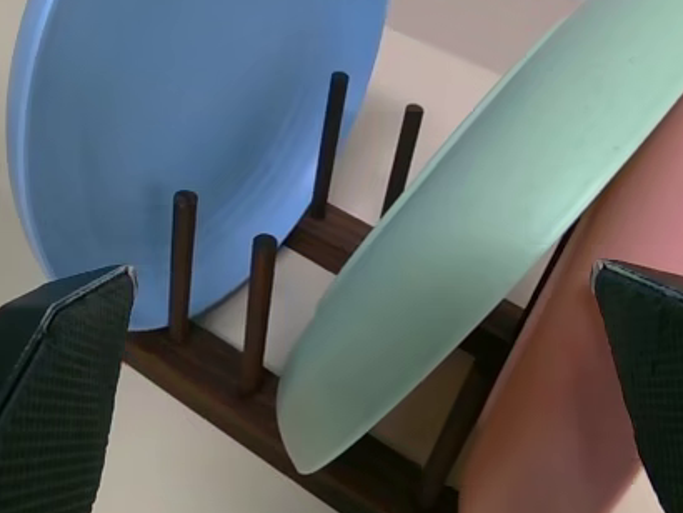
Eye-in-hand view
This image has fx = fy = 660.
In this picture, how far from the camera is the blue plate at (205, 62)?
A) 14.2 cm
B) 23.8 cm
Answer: B) 23.8 cm
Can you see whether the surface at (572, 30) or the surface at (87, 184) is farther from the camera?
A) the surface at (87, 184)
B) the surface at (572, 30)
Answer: A) the surface at (87, 184)
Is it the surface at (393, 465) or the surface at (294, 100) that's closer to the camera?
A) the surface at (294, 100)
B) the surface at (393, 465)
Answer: B) the surface at (393, 465)
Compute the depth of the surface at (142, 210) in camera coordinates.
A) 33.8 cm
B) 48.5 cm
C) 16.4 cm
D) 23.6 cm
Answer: D) 23.6 cm
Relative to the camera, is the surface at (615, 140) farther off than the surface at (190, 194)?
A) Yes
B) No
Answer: B) No
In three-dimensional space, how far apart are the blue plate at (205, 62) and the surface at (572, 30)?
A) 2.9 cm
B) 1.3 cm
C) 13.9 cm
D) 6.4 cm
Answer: C) 13.9 cm
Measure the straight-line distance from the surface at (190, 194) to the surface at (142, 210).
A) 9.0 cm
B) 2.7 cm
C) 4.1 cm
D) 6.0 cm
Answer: B) 2.7 cm
